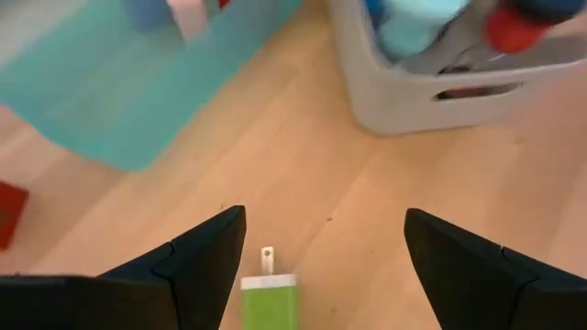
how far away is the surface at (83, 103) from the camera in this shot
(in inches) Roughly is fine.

10 in.

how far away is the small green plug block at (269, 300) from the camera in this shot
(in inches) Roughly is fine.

6 in.

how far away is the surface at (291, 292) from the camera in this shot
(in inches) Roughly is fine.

7 in.

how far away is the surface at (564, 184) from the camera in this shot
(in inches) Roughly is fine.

9 in.

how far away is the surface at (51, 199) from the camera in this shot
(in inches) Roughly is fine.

8 in.

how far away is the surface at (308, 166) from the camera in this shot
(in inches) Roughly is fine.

9 in.

